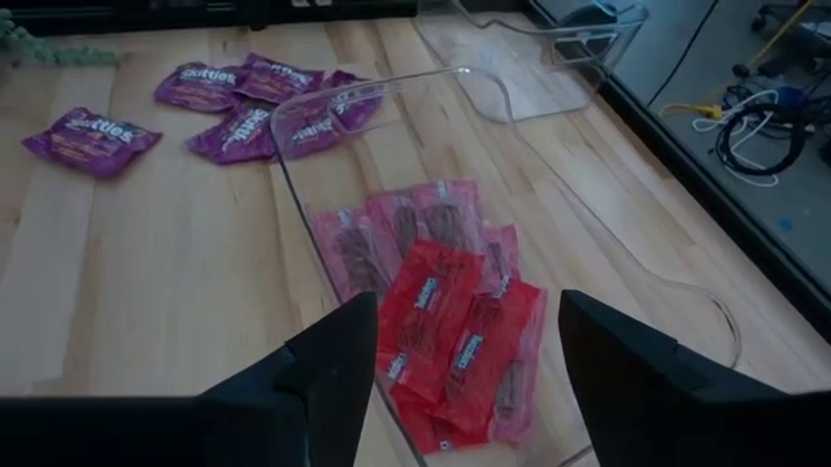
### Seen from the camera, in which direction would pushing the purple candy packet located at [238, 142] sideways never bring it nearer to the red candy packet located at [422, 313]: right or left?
left

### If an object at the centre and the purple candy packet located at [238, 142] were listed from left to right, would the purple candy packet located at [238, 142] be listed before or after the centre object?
before

